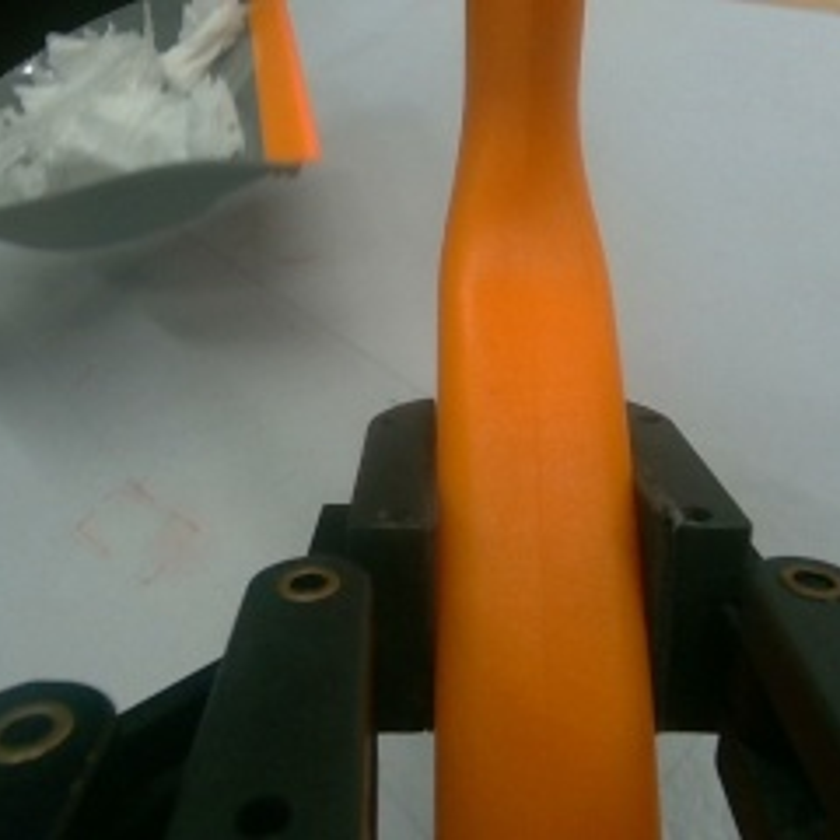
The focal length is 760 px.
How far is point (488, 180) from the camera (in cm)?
10.7
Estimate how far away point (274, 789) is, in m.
0.048
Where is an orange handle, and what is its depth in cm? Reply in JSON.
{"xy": [544, 712], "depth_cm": 7.4}
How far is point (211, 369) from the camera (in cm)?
30.1
